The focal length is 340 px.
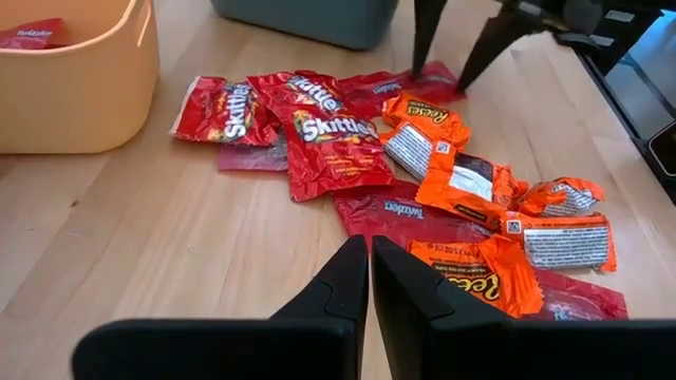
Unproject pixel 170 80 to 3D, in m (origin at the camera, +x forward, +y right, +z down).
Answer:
(0.272, -0.137, -0.091)

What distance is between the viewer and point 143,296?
0.169 metres

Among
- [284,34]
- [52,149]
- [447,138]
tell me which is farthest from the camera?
[284,34]

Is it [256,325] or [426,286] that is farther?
[426,286]

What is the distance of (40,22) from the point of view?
25.2 cm

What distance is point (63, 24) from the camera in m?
0.259

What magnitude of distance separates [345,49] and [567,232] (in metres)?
0.256

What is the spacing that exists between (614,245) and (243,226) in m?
0.238

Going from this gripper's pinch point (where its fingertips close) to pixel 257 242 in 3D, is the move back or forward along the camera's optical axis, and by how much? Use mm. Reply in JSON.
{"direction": "forward", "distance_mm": 88}

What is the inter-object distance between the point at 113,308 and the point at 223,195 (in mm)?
82

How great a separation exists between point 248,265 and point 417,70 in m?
0.217

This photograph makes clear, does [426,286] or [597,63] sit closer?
[426,286]

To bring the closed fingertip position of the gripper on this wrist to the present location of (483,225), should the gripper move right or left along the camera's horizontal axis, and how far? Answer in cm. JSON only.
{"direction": "right", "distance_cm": 8.1}

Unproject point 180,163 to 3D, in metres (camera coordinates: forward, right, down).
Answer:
(0.224, -0.106, -0.020)

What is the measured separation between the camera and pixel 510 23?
267 millimetres

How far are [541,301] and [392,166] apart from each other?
126 mm

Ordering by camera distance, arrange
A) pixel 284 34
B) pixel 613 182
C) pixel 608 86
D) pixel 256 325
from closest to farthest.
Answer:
pixel 256 325
pixel 613 182
pixel 284 34
pixel 608 86

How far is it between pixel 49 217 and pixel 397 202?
0.201 meters

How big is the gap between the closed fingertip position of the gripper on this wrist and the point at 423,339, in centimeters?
4.9

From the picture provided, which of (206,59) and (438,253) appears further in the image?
(206,59)

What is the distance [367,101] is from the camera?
0.288 m

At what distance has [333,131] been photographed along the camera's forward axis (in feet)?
0.758

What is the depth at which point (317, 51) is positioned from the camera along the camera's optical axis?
333mm

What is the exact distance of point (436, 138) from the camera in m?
0.251

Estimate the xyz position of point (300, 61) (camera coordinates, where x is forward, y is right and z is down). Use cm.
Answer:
(31.7, -3.8, -12.3)

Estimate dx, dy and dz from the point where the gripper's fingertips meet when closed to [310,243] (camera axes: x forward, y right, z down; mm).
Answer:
(93, -28, 10)

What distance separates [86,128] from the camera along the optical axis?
0.193m
